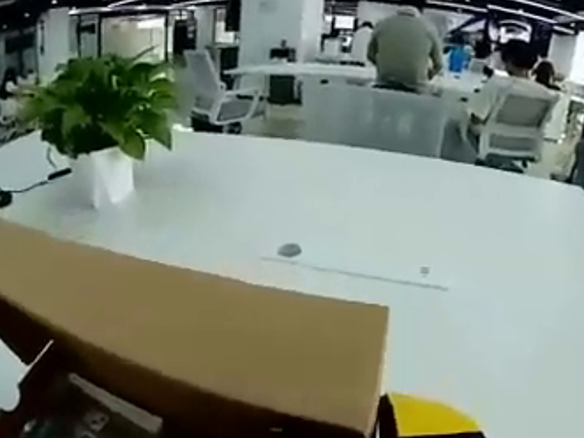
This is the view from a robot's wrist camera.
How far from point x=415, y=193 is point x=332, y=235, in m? 0.27 m
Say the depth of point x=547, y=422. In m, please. 0.28 m
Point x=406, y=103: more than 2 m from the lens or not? no
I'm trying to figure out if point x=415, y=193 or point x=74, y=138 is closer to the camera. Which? point x=74, y=138
